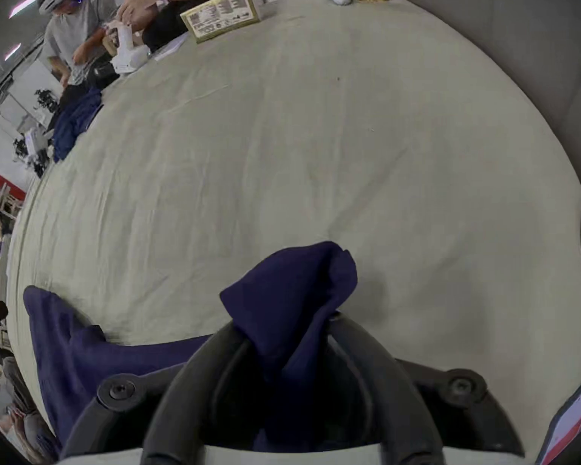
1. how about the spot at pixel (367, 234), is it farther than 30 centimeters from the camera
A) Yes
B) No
B) No
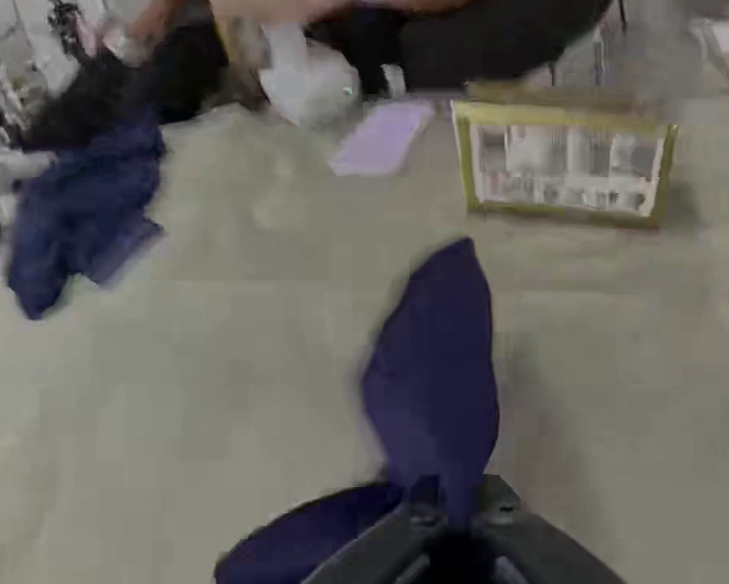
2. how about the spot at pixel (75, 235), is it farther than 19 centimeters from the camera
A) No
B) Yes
B) Yes
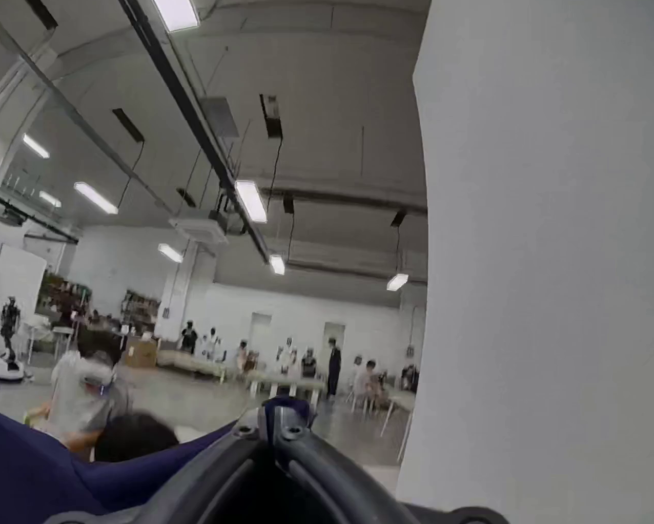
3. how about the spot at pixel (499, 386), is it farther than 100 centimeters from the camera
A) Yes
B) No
B) No
